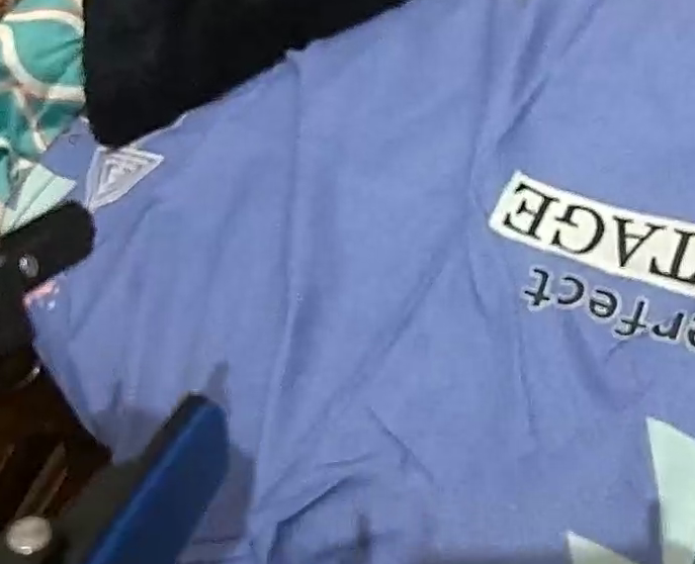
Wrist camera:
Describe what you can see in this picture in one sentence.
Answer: A wrinkled blue-purple piece of fabric with upside-down printed lettering and pale green shapes is spread out, with black fabric and a teal patterned cloth at the top left and the gripper's black and blue fingers at the left edge.
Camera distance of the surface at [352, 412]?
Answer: roughly 27.3 cm
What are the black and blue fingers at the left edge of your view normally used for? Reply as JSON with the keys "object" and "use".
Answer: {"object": "gripper fingers", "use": "grasping and holding objects"}
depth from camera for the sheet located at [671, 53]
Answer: roughly 30.9 cm
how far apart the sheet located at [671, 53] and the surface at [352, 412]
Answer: roughly 26.7 cm
